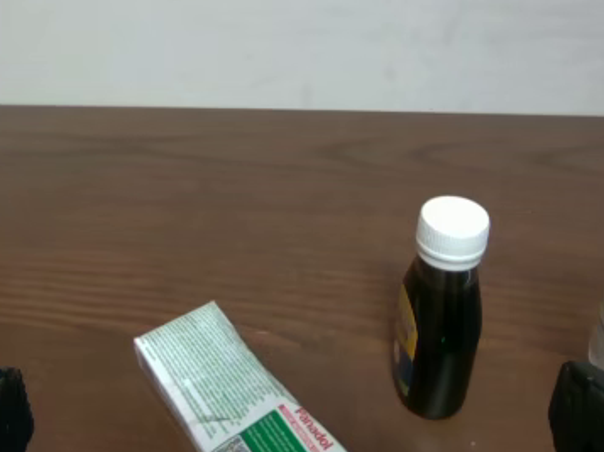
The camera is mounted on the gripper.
How far is the small dark bottle from the end of the gripper fingers? A rough figure will do.
165 millimeters from the fingertips.

